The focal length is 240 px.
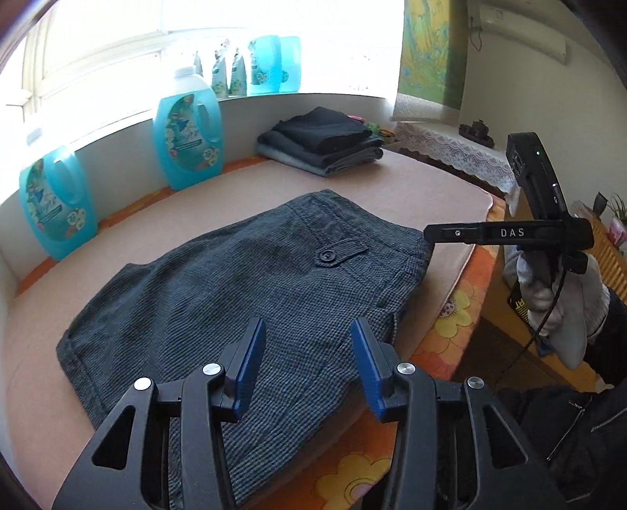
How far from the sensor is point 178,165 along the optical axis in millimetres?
443

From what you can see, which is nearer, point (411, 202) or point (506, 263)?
point (411, 202)

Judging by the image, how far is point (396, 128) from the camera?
3.525 ft

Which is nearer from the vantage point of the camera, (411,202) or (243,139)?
(411,202)

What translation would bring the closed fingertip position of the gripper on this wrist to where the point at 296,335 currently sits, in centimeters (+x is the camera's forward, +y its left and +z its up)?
(5.9, 1.0, -2.5)

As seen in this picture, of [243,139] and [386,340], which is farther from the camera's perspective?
[243,139]

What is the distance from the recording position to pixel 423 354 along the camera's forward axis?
0.672 feet

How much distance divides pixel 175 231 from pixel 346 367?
1.106ft

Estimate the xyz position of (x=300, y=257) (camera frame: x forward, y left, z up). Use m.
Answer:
(0.267, 0.010, 0.004)

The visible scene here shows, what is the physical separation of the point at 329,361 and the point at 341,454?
0.08 m

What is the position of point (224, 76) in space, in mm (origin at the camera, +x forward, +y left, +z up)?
(552, 265, 571)

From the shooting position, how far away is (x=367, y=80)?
32.33 inches

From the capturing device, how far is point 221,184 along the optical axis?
0.48m

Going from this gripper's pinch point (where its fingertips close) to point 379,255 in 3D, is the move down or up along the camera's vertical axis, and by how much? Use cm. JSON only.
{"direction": "up", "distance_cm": 4.1}

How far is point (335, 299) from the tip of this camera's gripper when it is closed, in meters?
0.09

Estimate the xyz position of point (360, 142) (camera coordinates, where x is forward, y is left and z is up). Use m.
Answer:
(0.527, -0.124, 0.286)

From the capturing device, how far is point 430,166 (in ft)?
2.13

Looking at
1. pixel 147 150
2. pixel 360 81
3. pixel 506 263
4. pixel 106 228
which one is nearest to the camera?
pixel 106 228

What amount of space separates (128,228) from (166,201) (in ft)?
0.34

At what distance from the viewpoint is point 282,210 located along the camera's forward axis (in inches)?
12.47

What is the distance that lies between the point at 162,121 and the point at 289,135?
31.1cm

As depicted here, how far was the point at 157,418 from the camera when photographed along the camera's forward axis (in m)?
0.06

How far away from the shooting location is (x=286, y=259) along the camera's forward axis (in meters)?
0.26

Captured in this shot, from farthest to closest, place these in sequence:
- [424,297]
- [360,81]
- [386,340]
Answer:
[360,81] → [424,297] → [386,340]

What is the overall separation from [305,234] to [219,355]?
17.0 centimetres

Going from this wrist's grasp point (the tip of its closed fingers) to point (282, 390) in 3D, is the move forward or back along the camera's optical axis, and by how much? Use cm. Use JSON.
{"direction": "forward", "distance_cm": 2.4}

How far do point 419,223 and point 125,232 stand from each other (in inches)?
21.14
